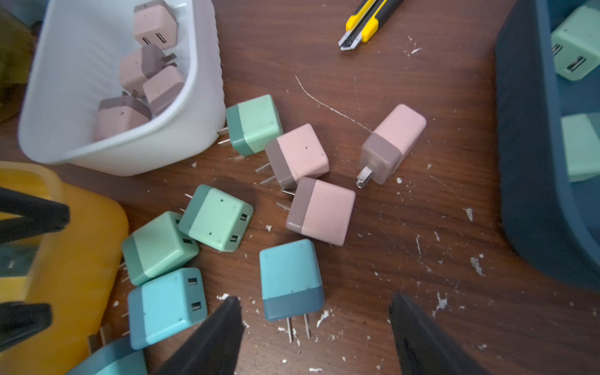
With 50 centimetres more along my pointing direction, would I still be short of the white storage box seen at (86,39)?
no
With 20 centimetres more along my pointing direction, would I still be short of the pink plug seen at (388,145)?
no
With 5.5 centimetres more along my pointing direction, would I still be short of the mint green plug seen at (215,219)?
yes
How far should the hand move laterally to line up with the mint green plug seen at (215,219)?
Looks like 0.081 metres left.
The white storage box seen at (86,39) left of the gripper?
yes
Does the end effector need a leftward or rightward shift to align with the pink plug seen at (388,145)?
I'd say right.
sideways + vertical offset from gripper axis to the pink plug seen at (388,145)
It's 0.060 metres right and 0.043 metres up.
